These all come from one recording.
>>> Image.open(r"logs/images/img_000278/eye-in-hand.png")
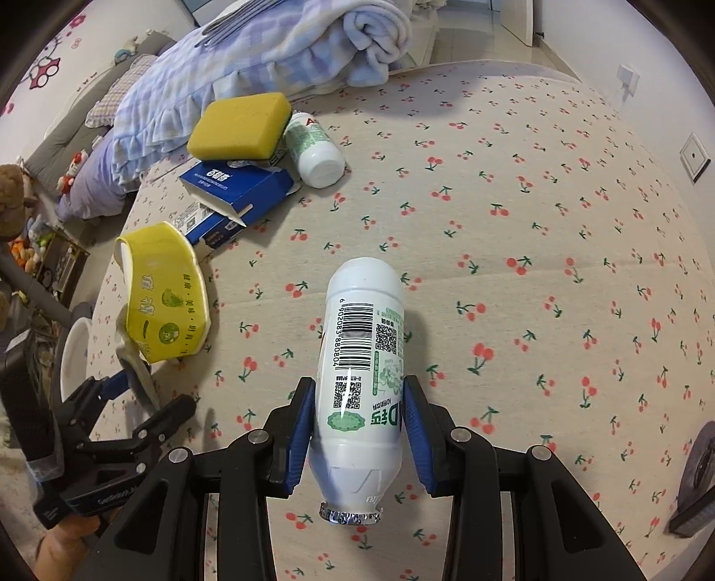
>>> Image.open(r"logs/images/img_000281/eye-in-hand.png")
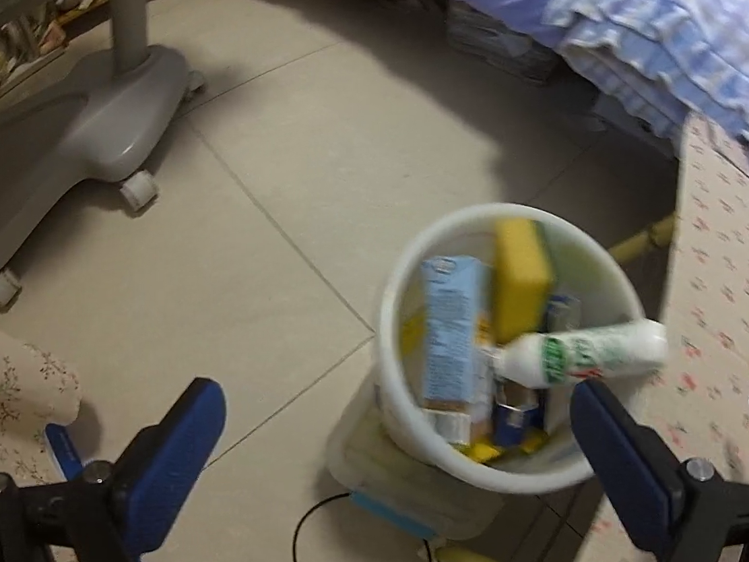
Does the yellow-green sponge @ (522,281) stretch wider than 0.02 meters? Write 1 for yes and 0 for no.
1
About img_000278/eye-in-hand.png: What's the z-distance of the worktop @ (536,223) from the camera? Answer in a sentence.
The depth is 0.159 meters.
